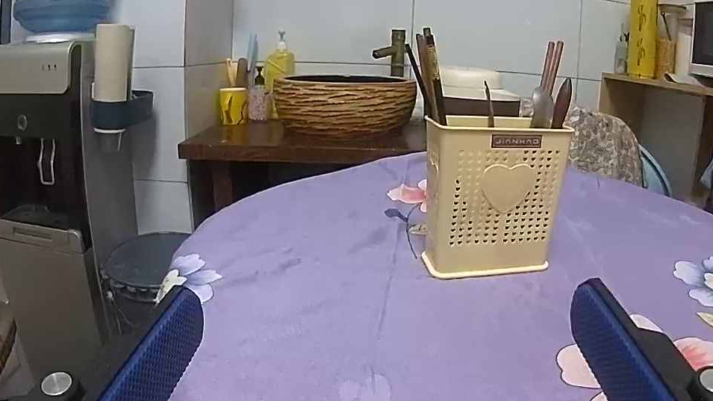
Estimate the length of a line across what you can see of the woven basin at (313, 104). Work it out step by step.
Real size: about 14.4 cm
Edge pixels: (343, 136), (345, 76)
Size in the image = sqrt((345 - 343)^2 + (136 - 76)^2) = 60 px
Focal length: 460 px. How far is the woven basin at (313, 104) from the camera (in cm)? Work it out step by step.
Depth = focal length * real size / size in the image = 460 * 14.4 / 60 = 110.4 cm
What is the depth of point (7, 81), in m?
0.743
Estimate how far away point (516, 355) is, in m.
0.323
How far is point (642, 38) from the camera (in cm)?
126.8
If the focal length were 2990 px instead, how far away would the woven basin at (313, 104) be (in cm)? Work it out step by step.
Depth = focal length * real size / size in the image = 2990 * 14.4 / 60 = 717.6 cm
